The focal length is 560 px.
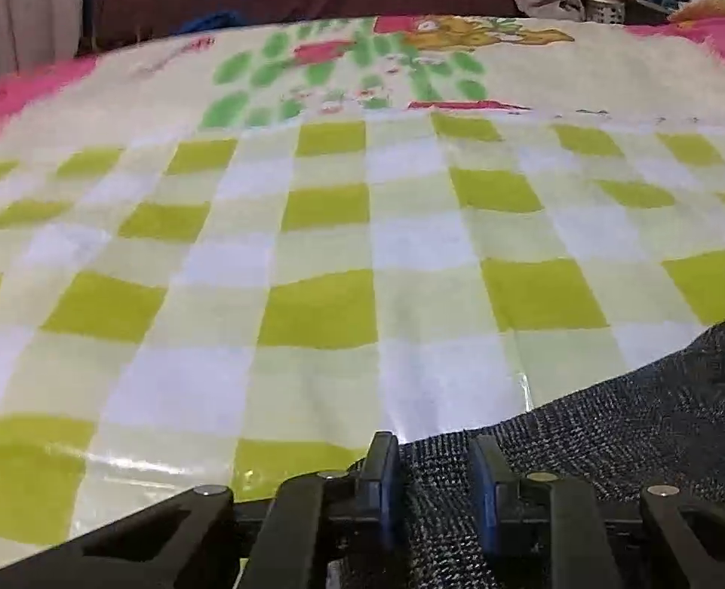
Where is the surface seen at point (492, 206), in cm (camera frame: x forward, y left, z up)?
(33.8, -7.9, 5.5)

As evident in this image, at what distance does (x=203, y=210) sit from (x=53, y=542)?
0.834ft

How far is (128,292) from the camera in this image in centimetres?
28.0

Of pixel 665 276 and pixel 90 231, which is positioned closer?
pixel 665 276

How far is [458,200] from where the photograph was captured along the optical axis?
344 mm

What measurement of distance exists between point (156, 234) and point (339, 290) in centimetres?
14.0

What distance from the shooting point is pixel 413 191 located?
359 mm

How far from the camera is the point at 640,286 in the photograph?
0.264 metres

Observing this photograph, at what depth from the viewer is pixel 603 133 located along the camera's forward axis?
457 millimetres

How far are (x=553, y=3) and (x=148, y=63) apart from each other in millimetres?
1482

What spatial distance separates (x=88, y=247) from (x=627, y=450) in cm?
30.8

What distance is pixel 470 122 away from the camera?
0.459m

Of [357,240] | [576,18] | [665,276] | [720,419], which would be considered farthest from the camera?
[576,18]

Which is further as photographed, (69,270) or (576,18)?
(576,18)

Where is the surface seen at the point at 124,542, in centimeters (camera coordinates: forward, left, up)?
(8.1, 4.0, -4.0)

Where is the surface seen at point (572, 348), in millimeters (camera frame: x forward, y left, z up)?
(233, -91, -23)

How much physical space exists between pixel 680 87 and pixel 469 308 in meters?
0.518

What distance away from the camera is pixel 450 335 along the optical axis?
9.68 inches

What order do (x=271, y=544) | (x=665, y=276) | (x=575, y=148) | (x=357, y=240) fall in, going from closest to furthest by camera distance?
(x=271, y=544), (x=665, y=276), (x=357, y=240), (x=575, y=148)

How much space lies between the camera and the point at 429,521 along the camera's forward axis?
0.142 metres

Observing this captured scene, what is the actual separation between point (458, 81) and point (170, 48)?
24.54 inches

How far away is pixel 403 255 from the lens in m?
0.301

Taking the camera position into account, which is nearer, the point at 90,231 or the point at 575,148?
the point at 90,231
